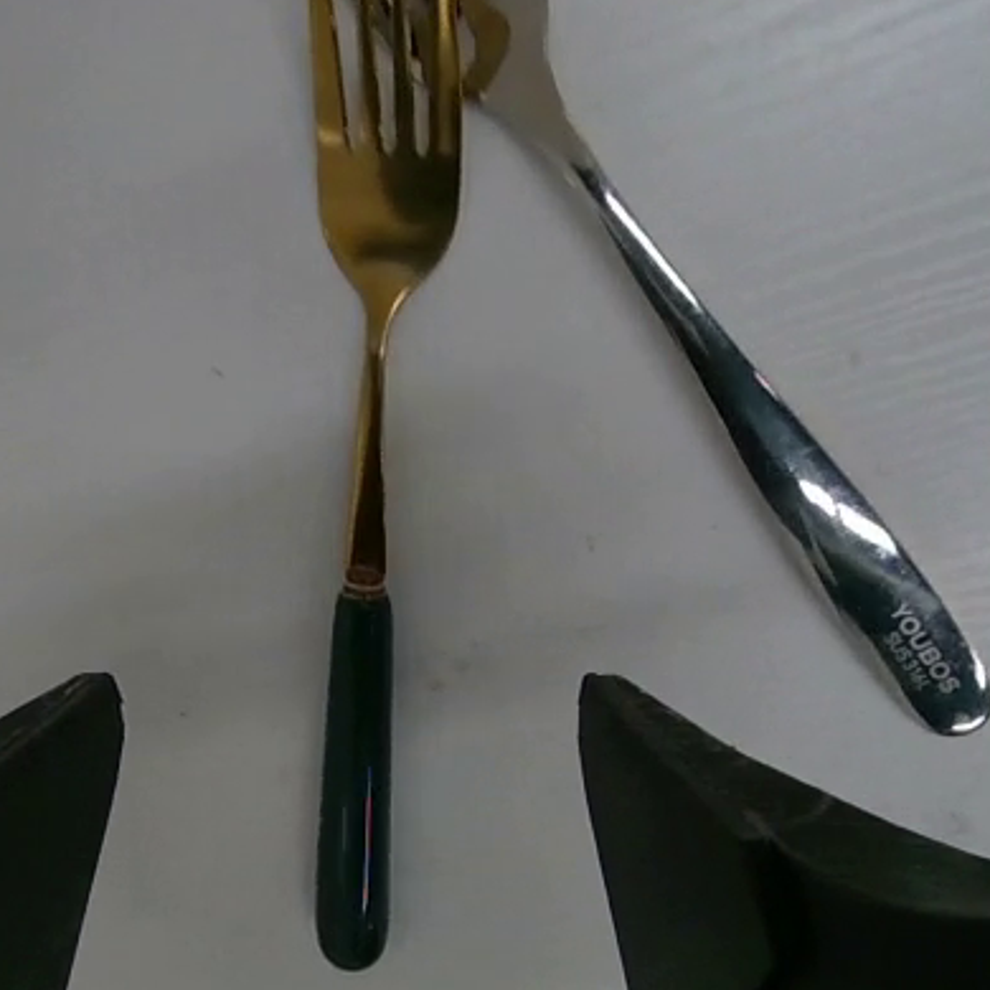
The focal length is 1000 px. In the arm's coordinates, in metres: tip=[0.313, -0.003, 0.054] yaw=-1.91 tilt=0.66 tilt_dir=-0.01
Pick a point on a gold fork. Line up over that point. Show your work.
Gold fork: at (387, 186)
Going straight down, the gripper lands at: (399, 621)
Gap right in the picture ≈ -0.001 m
Gap up in the picture ≈ 0.075 m
Picture right, in the arm's axes = (cos(yaw), sin(yaw)) = (cos(-1.91), sin(-1.91)) = (-0.333, -0.943)
Picture up, in the arm's axes = (-sin(yaw), cos(yaw)) = (0.943, -0.333)
Move = gap right × picture right + gap up × picture up = -0.001 × (-0.333, -0.943) + 0.075 × (0.943, -0.333) = (0.071, -0.024) m
Target = tip + move = (0.313, -0.003) + (0.071, -0.024) = (0.384, -0.027) m
Length of the move = √(0.071² + (-0.024)²) = 0.075 m
Lined up to begin with (within 0.02 m)? 0.075 ≥ 0.02, so no
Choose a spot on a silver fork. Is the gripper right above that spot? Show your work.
Silver fork: at (866, 572)
Going straight down, the gripper lands at: (399, 621)
Gap right in the picture ≈ 0.079 m
Gap up in the picture ≈ 0.013 m
Picture right, in the arm's axes = (cos(yaw), sin(yaw)) = (cos(-1.91), sin(-1.91)) = (-0.333, -0.943)
Picture up, in the arm's axes = (-sin(yaw), cos(yaw)) = (0.943, -0.333)
Move = gap right × picture right + gap up × picture up = 0.079 × (-0.333, -0.943) + 0.013 × (0.943, -0.333) = (-0.014, -0.079) m
Target = tip + move = (0.313, -0.003) + (-0.014, -0.079) = (0.299, -0.082) m
Length of the move = √((-0.014)² + (-0.079)²) = 0.080 m
Lined up (within 0.02 m)? 0.080 ≥ 0.02, so no
